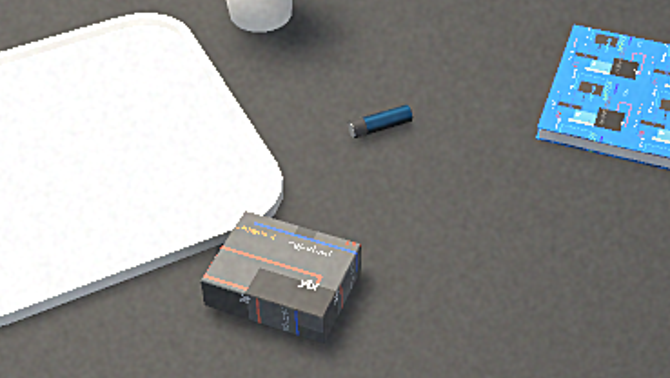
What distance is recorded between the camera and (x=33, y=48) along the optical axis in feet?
3.175

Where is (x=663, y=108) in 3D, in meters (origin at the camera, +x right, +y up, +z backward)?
(0.260, 0.064, -0.897)

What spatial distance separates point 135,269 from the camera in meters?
0.803

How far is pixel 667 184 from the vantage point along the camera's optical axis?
33.72 inches

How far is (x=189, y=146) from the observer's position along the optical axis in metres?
0.892

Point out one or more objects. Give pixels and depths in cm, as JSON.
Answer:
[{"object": "tray", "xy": [66, 168], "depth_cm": 87.8}, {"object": "battery", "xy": [380, 120], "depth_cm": 89.4}]

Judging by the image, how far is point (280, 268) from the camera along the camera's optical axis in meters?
0.773

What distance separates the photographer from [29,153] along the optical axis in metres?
0.890

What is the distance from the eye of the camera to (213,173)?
0.871 m

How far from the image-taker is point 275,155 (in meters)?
0.887
